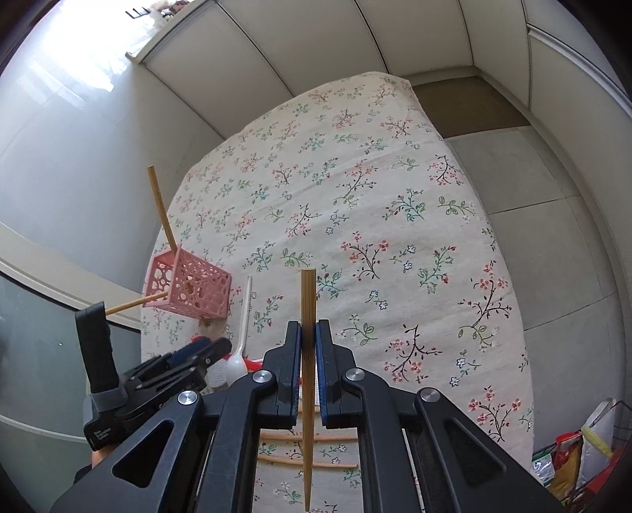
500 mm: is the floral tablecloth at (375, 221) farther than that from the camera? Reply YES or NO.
NO
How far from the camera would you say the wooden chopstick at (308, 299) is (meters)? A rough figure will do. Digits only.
0.12
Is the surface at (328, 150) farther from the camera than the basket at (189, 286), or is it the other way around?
surface at (328, 150)
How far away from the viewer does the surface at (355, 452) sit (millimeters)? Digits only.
186
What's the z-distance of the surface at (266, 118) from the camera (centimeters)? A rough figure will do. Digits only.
49
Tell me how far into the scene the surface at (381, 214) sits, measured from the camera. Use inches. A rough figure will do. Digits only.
10
